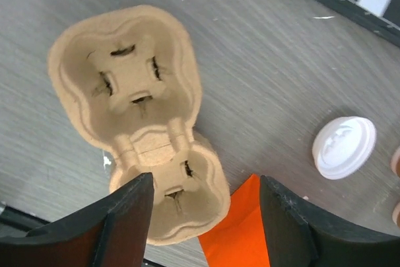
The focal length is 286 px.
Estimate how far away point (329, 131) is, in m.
0.36
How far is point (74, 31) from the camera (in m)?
0.19
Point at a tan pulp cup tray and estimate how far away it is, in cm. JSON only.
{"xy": [141, 114], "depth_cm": 25.1}
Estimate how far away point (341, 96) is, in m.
0.37
